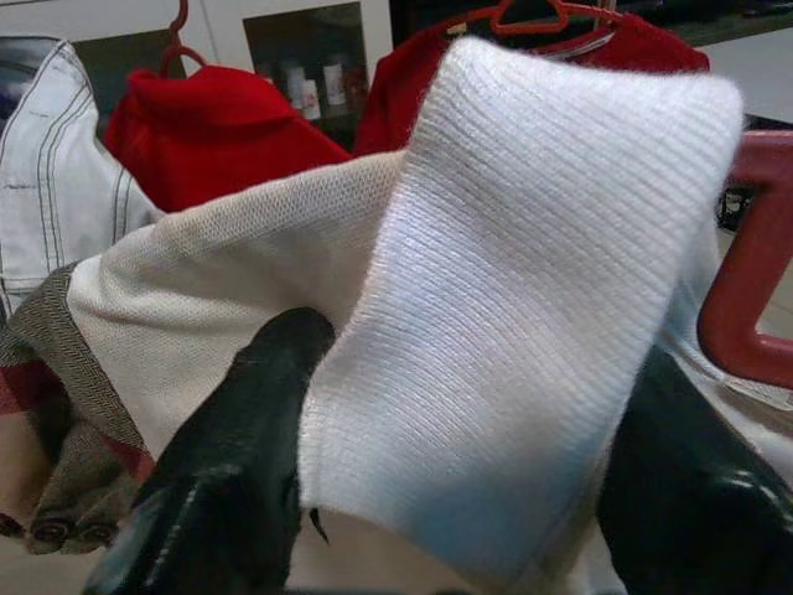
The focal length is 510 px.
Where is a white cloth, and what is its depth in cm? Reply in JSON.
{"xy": [540, 207], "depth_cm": 5.9}
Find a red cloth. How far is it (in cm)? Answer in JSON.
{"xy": [207, 158], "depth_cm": 50.1}
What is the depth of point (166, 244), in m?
0.096
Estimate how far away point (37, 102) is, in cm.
39.6
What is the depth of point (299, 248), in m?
0.086
